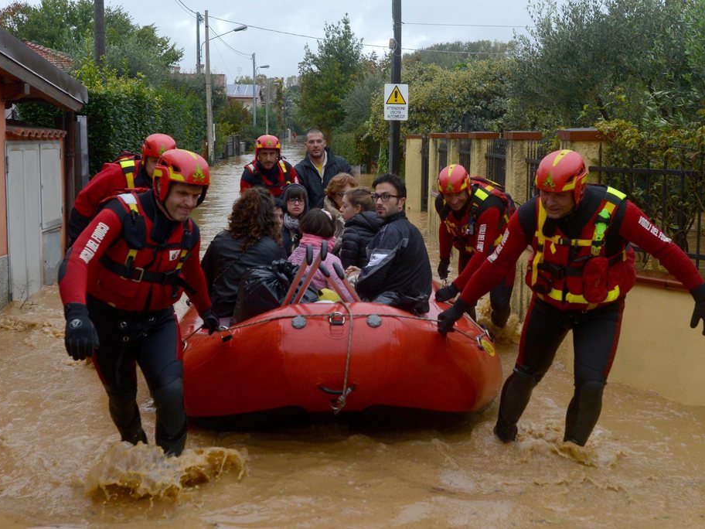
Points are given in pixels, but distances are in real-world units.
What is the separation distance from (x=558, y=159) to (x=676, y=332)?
2539mm

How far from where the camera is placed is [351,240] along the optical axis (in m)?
7.38

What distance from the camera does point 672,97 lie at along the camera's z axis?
10.4 metres

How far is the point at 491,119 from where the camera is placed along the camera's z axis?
2383cm

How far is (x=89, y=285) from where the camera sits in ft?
15.5

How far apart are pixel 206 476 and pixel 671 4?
10468 mm

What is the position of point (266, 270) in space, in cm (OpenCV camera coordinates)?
(-57, 4, 595)

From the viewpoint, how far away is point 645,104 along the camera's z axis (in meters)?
10.3

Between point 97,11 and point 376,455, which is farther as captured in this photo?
point 97,11

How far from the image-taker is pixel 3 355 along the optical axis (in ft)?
26.8

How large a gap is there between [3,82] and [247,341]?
5.97 metres

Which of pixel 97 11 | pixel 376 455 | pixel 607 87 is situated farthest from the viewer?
pixel 97 11

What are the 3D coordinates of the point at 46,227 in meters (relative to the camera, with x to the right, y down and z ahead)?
(-3.82, -0.46, 11.30)

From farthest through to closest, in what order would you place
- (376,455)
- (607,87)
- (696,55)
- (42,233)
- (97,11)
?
(97,11) → (607,87) → (42,233) → (696,55) → (376,455)

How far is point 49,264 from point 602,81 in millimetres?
8245

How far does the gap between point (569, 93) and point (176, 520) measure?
1110cm

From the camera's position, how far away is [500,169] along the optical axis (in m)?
12.4

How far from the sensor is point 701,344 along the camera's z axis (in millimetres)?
6535

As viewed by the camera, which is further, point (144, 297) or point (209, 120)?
point (209, 120)

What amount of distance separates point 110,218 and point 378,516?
2025 mm

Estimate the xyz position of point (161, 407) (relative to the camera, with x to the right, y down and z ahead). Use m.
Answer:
(-1.01, 0.76, 4.79)

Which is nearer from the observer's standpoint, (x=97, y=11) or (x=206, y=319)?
(x=206, y=319)

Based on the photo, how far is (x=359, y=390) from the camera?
5.32 metres
